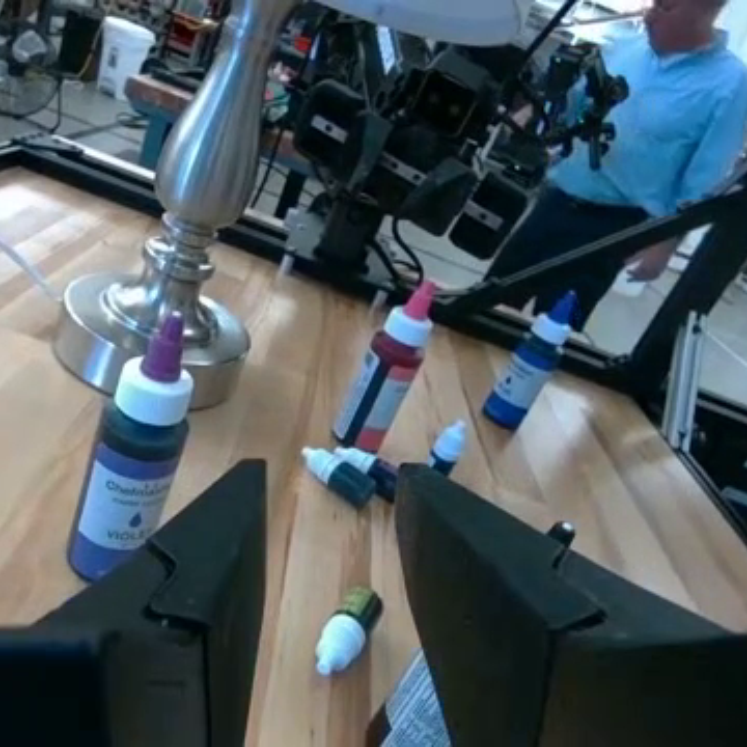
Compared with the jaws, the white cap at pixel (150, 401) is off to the left.
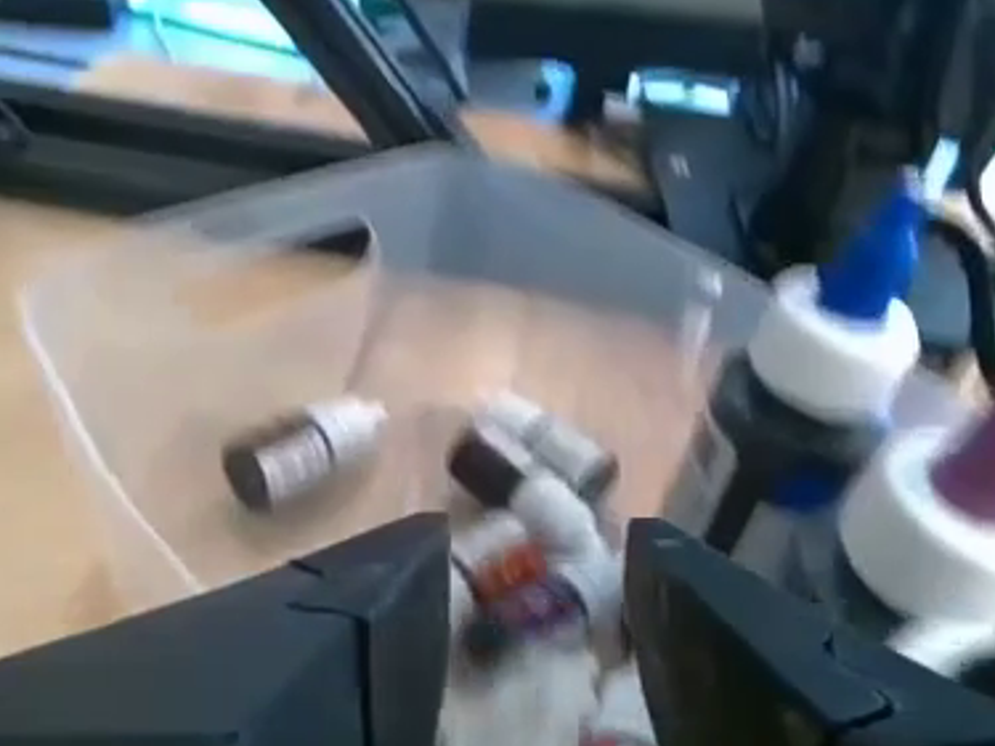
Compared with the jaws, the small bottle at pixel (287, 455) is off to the left.
